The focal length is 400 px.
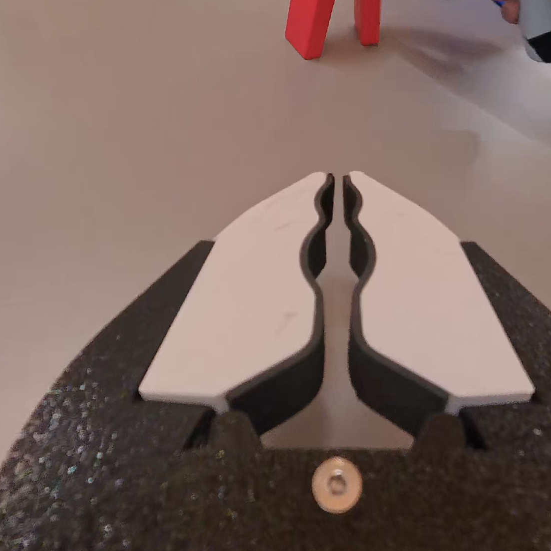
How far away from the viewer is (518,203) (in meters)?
0.236

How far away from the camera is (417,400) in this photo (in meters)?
0.067

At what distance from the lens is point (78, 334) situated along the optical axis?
0.177 m

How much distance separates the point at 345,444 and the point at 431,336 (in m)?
0.112

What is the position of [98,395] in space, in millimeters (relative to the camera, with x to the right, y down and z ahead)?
(-27, 17, 72)

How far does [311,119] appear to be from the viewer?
244 mm

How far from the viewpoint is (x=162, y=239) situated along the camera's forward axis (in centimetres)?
19.8

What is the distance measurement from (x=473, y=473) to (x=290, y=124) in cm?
22.4

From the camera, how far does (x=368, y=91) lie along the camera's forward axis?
264mm

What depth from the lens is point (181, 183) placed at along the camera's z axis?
0.212 m

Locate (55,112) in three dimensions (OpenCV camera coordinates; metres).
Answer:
(-0.113, -0.088, 0.221)

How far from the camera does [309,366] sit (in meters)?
0.073

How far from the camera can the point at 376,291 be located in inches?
3.19

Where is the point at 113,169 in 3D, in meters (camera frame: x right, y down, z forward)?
(-0.079, -0.055, 0.211)
